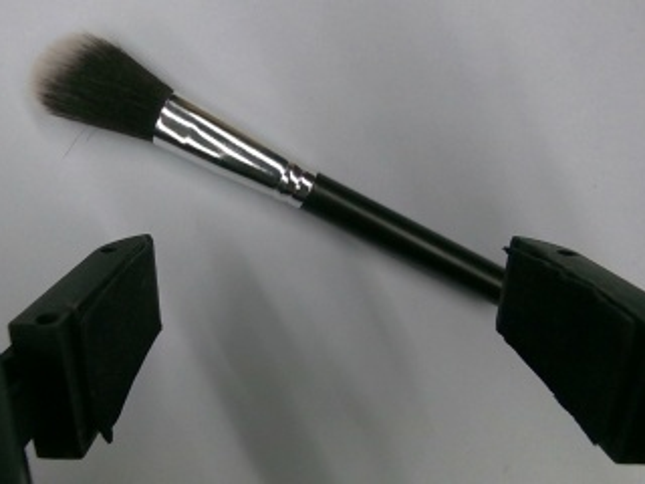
**I need to know: is pixel (x=33, y=325) nearer the camera than pixel (x=446, y=345) is?**
yes

**Does pixel (x=369, y=438) sit beyond the 25 cm mark from the camera?**
no

**Estimate how far from the lens pixel (x=279, y=142) is.**
approximately 13.4 cm

